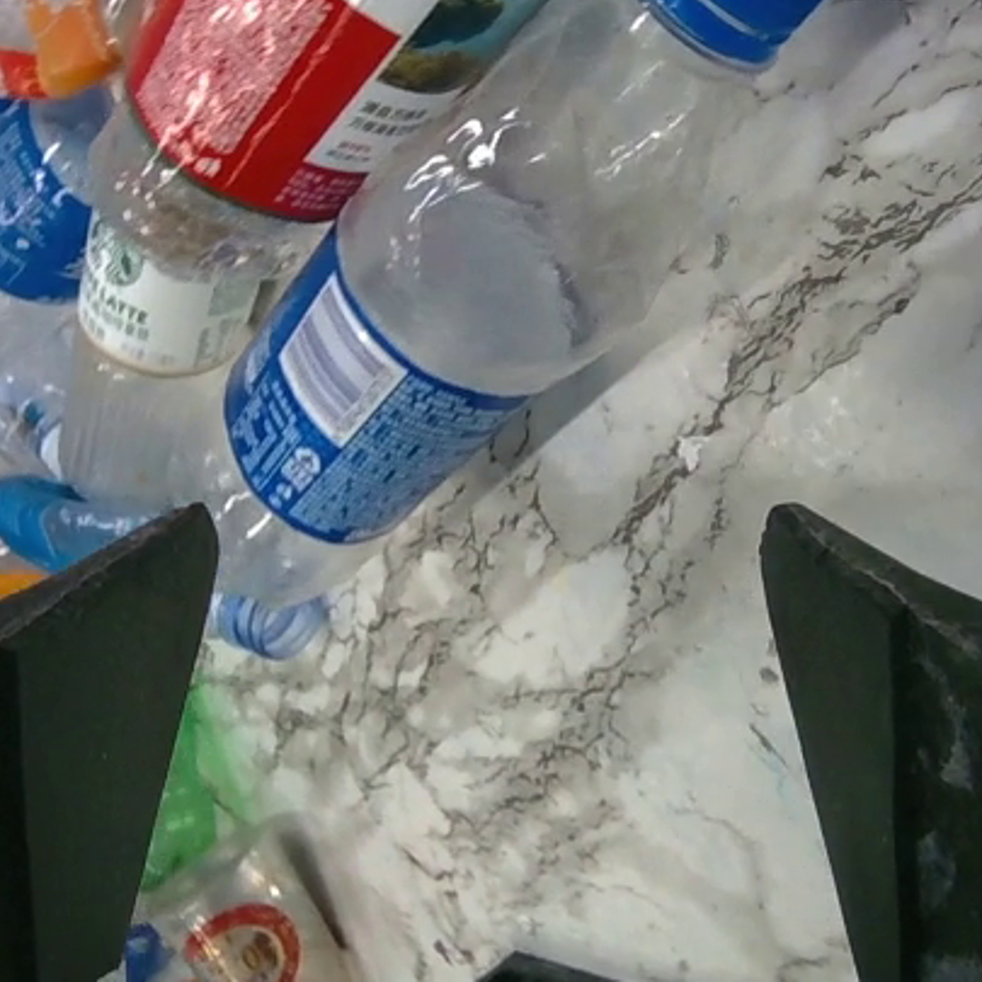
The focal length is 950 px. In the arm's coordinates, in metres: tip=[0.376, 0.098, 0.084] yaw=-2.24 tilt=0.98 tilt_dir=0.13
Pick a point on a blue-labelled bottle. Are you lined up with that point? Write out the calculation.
Blue-labelled bottle: at (517, 241)
Where the gripper would land if lowered straight down: (742, 440)
Offset right in the picture ≈ -0.020 m
Offset up in the picture ≈ 0.043 m
Picture right, in the arm's axes = (cos(yaw), sin(yaw)) = (cos(-2.24), sin(-2.24)) = (-0.620, -0.784)
Picture up, in the arm's axes = (-sin(yaw), cos(yaw)) = (0.784, -0.620)
Move = offset right × picture right + offset up × picture up = -0.020 × (-0.620, -0.784) + 0.043 × (0.784, -0.620) = (0.046, -0.011) m
Goal = tip + move = (0.376, 0.098) + (0.046, -0.011) = (0.422, 0.087) m
Length of the move = √(0.046² + (-0.011)²) = 0.047 m
Lined up (within 0.02 m)? 0.047 ≥ 0.02, so no
